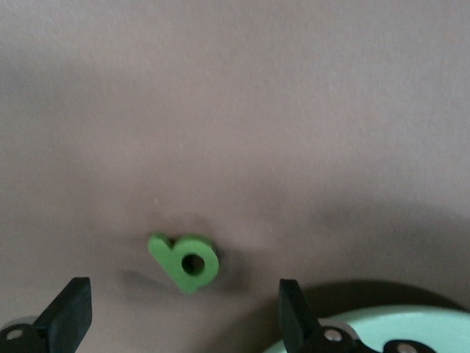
- the pale green plate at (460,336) left-right offset from the jaws (centimeters; use signs: + is right): 13.0
- the pale green plate depth estimate (centimeters): 16.3
- up-down alignment to the pale green plate, tool frame (centimeters; positive means down): 1.6
